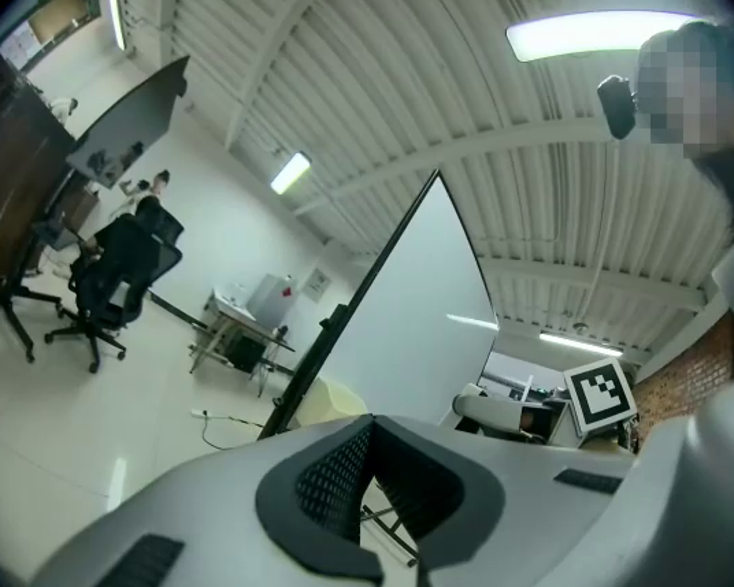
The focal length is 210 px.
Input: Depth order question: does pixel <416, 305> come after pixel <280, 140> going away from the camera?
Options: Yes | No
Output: No
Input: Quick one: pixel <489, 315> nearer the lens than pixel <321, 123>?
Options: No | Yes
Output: Yes
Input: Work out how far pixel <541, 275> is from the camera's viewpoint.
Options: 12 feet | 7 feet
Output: 7 feet
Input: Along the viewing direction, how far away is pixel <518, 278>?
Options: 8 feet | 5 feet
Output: 8 feet
